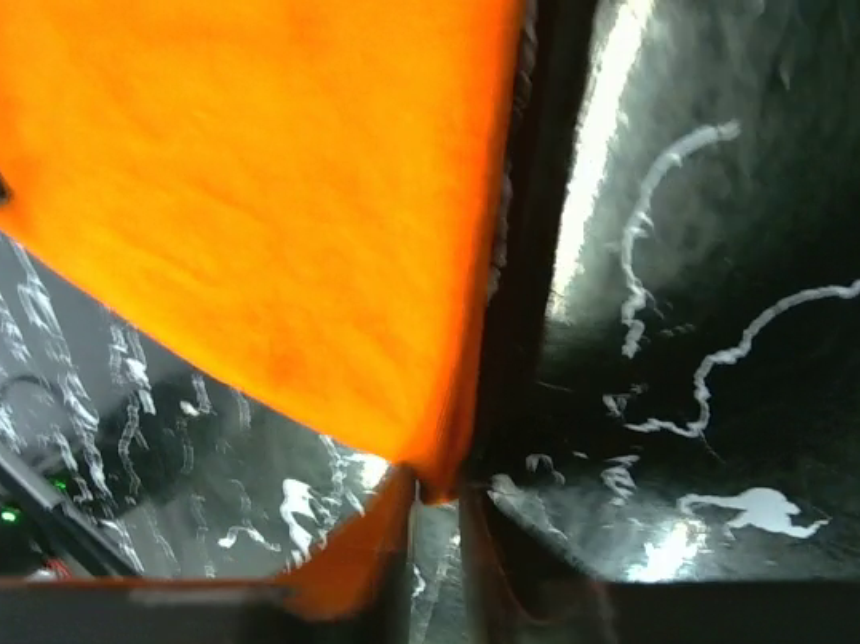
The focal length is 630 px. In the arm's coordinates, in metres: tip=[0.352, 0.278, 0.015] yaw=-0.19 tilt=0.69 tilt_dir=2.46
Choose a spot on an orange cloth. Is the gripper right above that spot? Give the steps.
Orange cloth: pixel (264, 176)
Spot straight below the gripper: (450, 458)
Gap right in the picture: about -0.042 m
Gap up in the picture: about 0.064 m
Picture right, in the arm's axes = (cos(yaw), sin(yaw)) = (cos(-0.19), sin(-0.19)) = (0.982, -0.189)
Picture up, in the arm's axes = (-sin(yaw), cos(yaw)) = (0.189, 0.982)
Move = gap right * picture right + gap up * picture up = -0.042 * (0.982, -0.189) + 0.064 * (0.189, 0.982) = (-0.029, 0.071) m
Goal = tip + move = (0.352, 0.278) + (-0.029, 0.071) = (0.323, 0.349) m
Length of the move = sqrt((-0.029)^2 + 0.071^2) = 0.077 m
Lined up (within 0.02 m)? 0.077 >= 0.02, so no
